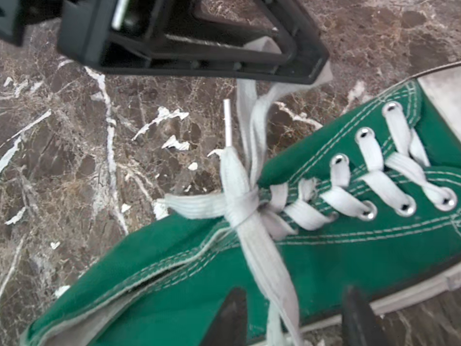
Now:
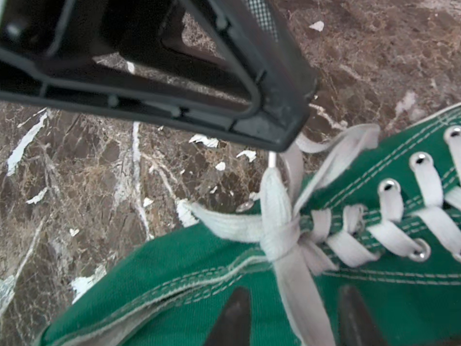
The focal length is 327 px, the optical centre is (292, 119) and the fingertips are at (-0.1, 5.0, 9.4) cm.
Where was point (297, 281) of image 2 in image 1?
[258, 242]
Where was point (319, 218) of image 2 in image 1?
[276, 191]
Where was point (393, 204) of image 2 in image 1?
[341, 173]
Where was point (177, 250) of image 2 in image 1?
[154, 239]
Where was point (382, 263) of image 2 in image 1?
[336, 225]
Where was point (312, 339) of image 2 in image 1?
[277, 297]
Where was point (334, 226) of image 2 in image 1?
[290, 196]
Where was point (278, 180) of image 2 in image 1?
[234, 155]
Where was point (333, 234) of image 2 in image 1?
[290, 203]
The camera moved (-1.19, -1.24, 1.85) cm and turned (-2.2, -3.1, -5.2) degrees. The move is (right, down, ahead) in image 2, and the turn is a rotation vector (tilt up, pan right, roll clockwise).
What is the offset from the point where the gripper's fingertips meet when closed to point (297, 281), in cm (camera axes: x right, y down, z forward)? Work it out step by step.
Match in image 1: (258, 242)
Lens distortion: small
Corrected for the turn = (258, 242) rotated by (2.2, 3.1, 5.2) degrees = (266, 225)
Parallax in y = 225 - 281 = -56 px
Pixels from centre = 225 - 119 = 106 px
Depth = (focal length · move down - pixels from centre · move ahead) / parallax = (327 · (-1.24) - 106 · 1.85) / (-56) = (-405.48 - 196.1) / (-56) = -601.58 / (-56) = 10.7 cm
Right of the camera ≈ 0.2 cm
Down from the camera ≈ 5.0 cm
From the fingertips = (right, down, depth) - fingertips = (0.2, 5.0, 10.7) - (-0.1, 5.0, 9.4) = (0.3, 0.0, 1.3) cm
Would the fingertips close on that exact spot? maybe
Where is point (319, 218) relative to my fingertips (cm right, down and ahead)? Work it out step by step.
Match in image 1: (276, 191)
Lens distortion: small
Corrected for the turn = (276, 191) rotated by (2.2, 3.1, 5.2) degrees = (288, 177)
Parallax in y = 177 - 218 = -41 px
Pixels from centre = 177 - 119 = 58 px
Depth = (focal length · move down - pixels from centre · move ahead) / parallax = (327 · (-1.24) - 58 · 1.85) / (-41) = (-405.48 - 107.3) / (-41) = -512.78 / (-41) = 12.5 cm
Right of the camera ≈ 1.0 cm
Down from the camera ≈ 3.6 cm
From the fingertips = (right, down, depth) - fingertips = (1.0, 3.6, 12.5) - (-0.1, 5.0, 9.4) = (1.1, -1.4, 3.1) cm
Would the fingertips close on that exact spot? no
